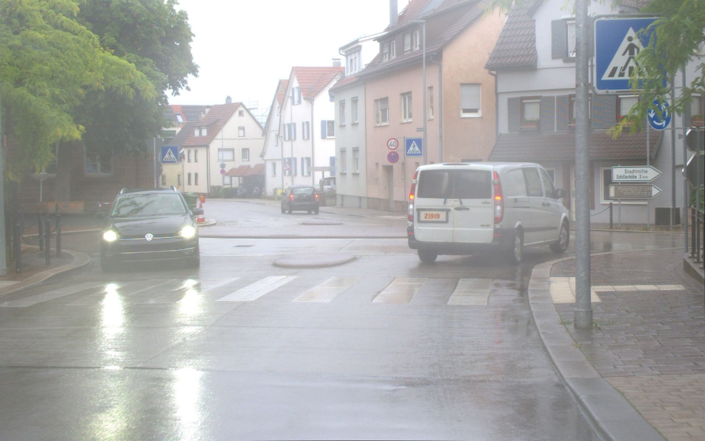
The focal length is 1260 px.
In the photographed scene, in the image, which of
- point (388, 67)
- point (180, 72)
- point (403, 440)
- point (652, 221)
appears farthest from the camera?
point (388, 67)

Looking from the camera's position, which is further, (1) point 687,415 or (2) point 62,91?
(2) point 62,91

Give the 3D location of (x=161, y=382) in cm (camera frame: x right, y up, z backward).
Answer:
(-148, -129, -984)

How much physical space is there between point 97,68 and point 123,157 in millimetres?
24857

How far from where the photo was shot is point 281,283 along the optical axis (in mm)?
18822

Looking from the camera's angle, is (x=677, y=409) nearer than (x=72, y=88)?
Yes

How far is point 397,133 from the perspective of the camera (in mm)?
63075

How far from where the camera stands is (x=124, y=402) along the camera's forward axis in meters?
8.97

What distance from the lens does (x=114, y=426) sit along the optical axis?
319 inches

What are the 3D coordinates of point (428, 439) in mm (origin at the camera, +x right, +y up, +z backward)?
(484, -1370, -7770)

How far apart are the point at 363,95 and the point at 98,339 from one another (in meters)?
58.7

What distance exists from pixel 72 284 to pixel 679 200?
1044 inches

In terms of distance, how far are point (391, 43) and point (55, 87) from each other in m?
47.4

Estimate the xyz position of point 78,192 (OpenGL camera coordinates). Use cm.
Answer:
(-976, 83, -4519)

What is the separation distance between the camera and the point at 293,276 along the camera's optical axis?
20.3 metres

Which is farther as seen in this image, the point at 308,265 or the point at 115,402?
the point at 308,265

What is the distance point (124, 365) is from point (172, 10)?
34564 mm

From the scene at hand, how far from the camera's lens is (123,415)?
8344 millimetres

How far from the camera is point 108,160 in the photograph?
5028 centimetres

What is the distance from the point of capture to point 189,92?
47.1 m

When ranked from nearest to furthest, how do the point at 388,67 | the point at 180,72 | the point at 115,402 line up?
the point at 115,402
the point at 180,72
the point at 388,67

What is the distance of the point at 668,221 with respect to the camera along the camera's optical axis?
137 ft

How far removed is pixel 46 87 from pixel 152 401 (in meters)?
15.2
